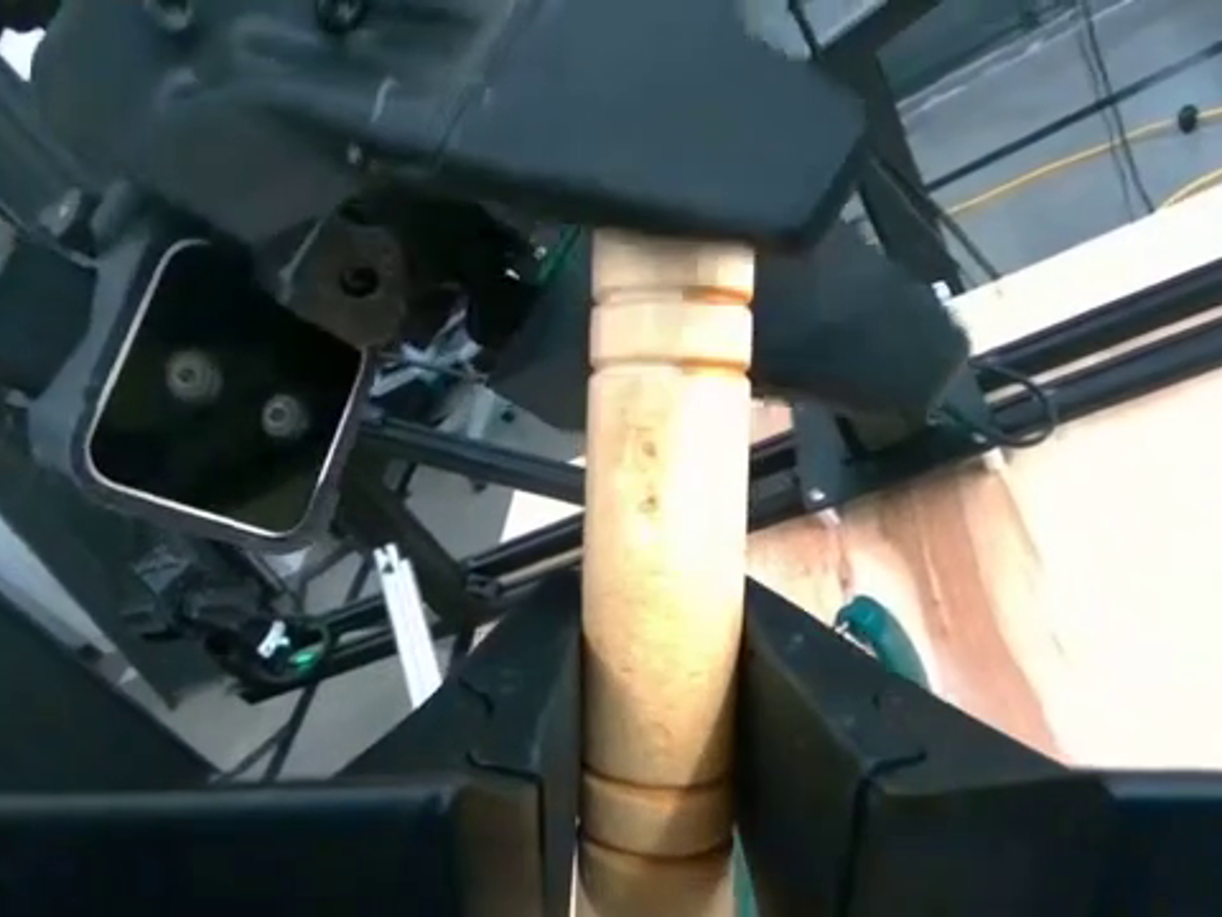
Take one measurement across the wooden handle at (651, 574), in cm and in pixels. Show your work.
Physical span ~ 1.7 cm
Endpoints: (584, 572), (745, 577)
Span in the image = sqrt((745 - 584)**2 + (577 - 572)**2) = 161 px
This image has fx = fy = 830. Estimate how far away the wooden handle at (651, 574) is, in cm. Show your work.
Depth = focal length * physical span / span in the image = 830 * 1.7 / 161 = 8.8 cm
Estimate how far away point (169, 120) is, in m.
0.094
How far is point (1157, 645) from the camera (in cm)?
37.6
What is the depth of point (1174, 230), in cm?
56.8
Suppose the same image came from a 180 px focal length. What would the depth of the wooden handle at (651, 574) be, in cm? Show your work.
Depth = focal length * physical span / span in the image = 180 * 1.7 / 161 = 1.9 cm
